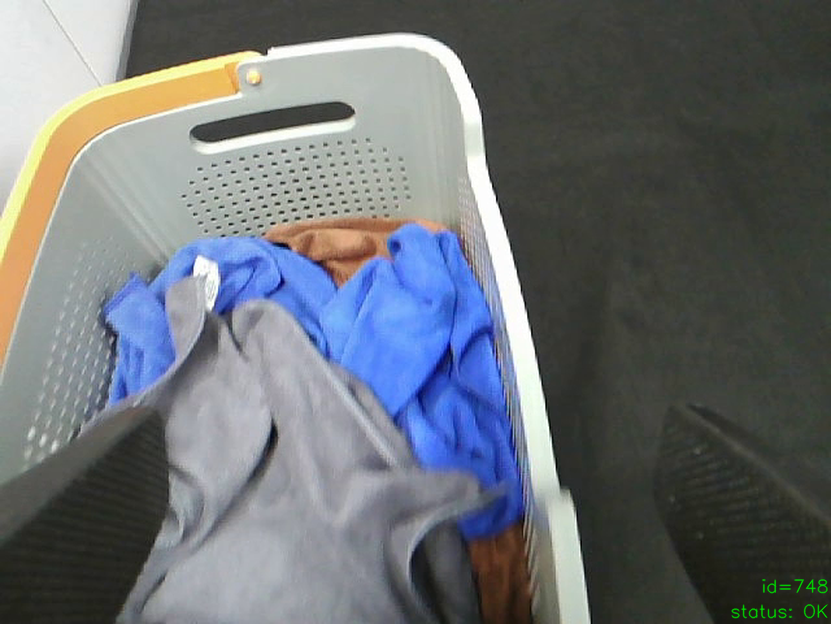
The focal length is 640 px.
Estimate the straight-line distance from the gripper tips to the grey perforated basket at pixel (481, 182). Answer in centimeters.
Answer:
27.0 cm
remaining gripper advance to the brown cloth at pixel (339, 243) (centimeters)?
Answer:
38.2 cm
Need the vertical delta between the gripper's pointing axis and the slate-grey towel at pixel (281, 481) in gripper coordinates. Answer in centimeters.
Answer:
down: 15.4 cm
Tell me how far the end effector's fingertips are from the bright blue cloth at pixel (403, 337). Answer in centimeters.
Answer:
28.7 cm
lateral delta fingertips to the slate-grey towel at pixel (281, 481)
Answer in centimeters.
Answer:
left: 6.9 cm
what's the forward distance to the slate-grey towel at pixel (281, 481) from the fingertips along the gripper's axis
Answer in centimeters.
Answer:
19.0 cm
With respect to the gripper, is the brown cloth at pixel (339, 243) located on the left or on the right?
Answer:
left
